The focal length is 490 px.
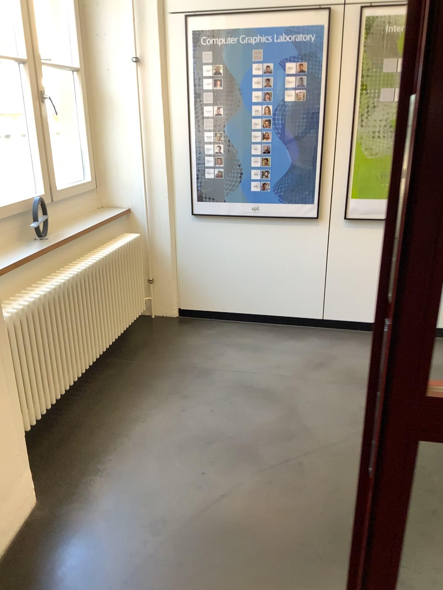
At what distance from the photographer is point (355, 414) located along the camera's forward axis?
268 cm

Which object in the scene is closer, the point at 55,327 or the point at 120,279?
the point at 55,327

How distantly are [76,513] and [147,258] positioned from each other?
2.13 metres

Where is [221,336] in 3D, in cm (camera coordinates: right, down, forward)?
(1, 35, 360)

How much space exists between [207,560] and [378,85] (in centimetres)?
279

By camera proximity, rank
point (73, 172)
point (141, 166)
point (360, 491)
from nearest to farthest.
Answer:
point (360, 491), point (73, 172), point (141, 166)

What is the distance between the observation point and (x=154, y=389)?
2.92 m

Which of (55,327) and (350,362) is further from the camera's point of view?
(350,362)

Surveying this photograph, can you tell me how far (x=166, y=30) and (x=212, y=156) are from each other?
858mm

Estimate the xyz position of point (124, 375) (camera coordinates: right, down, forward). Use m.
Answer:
(-0.60, 0.54, 3.06)

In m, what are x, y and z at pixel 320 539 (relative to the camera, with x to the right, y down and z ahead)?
(0.38, 0.96, 1.87)

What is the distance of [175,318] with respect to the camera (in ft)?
12.8

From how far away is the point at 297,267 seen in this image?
3605mm

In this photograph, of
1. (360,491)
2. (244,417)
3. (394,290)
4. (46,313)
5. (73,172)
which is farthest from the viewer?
(73,172)

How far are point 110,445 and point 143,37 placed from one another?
8.42ft

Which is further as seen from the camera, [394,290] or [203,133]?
[203,133]

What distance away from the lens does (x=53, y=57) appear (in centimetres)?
301

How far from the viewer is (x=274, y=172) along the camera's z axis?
3.39m

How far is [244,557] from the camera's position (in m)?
1.81

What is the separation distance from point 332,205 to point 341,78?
81 centimetres

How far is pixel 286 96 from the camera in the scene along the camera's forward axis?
320cm

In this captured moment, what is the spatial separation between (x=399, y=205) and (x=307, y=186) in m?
2.70

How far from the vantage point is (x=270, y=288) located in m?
3.70
